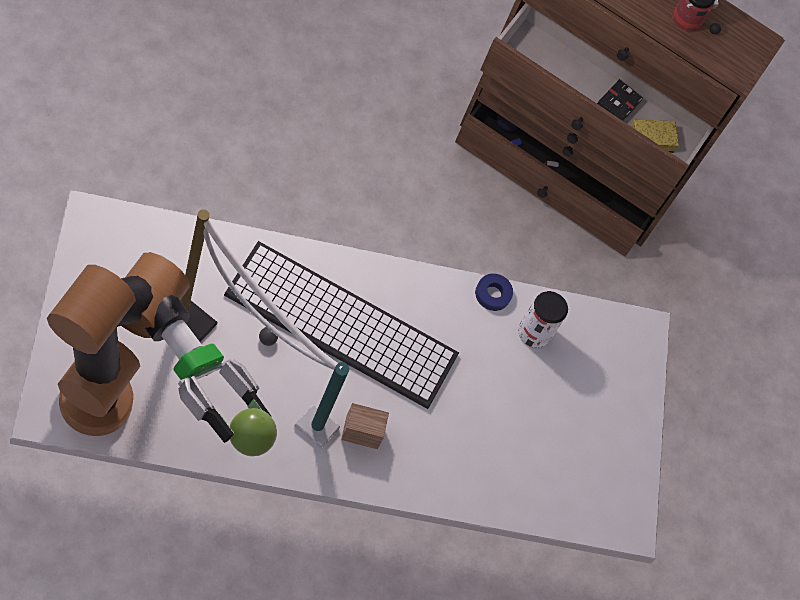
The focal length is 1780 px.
* **greater camera distance (pixel <679, 412>, the block seen at <365, 426>):** Pixel <679, 412>.
* **Euclidean the keyboard seen at <347, 325>–the block seen at <365, 426>:** 0.22 meters.
* **distance camera to the can seen at <543, 319>:** 3.29 meters.
* **the keyboard seen at <347, 325> depth value:** 3.32 meters.
* **3D dist pixel <238, 444> to the can seen at <543, 319>:** 0.70 meters.
* **z offset pixel <133, 194> from pixel <121, 426>:** 1.18 meters.
* **spatial distance pixel <415, 349> to pixel <82, 422>:** 0.63 meters.
* **Euclidean pixel <679, 412>–pixel <133, 194>:** 1.44 meters.
